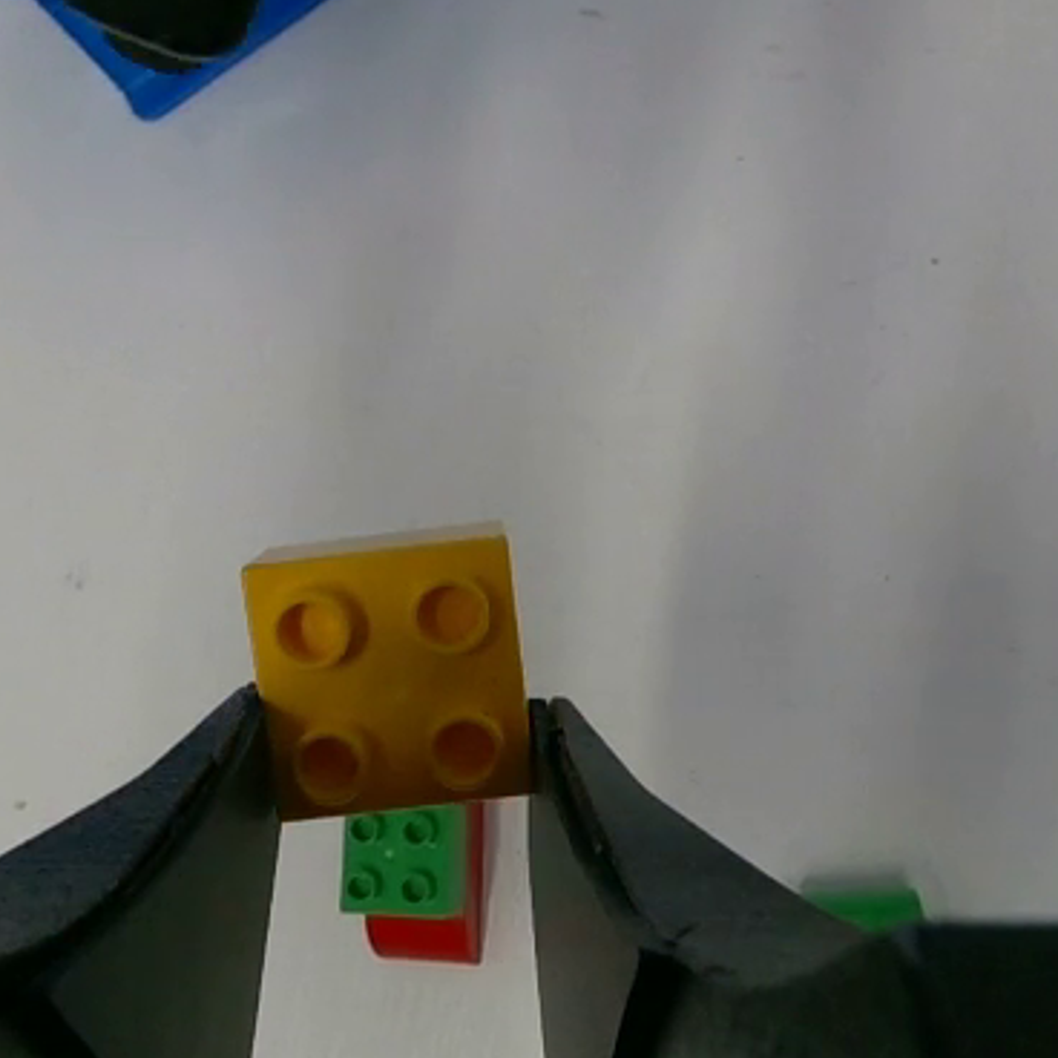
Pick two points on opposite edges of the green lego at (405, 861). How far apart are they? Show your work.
True size ≈ 3.5 cm
Endpoints: (343, 861), (464, 861)
Size in pixels = 464 − 343 = 121 px
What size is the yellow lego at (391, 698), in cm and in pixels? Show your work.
True size ≈ 3.2 cm
Endpoints: (372, 540), (404, 805)
Size in pixels = √((404 − 372)² + (805 − 540)²) = 267 px
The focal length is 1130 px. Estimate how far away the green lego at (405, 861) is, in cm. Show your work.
Depth = focal length × true size / size in pixels = 1130 × 3.5 / 121 = 32.7 cm
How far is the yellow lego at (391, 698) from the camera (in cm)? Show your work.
Depth = focal length × true size / size in pixels = 1130 × 3.2 / 267 = 13.5 cm
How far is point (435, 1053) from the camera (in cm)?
34.1
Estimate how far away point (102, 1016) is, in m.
0.074
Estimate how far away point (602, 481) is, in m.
0.364
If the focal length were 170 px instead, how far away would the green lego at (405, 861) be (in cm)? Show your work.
Depth = focal length × true size / size in pixels = 170 × 3.5 / 121 = 4.9 cm
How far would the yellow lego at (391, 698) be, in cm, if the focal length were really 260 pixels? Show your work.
Depth = focal length × true size / size in pixels = 260 × 3.2 / 267 = 3.1 cm
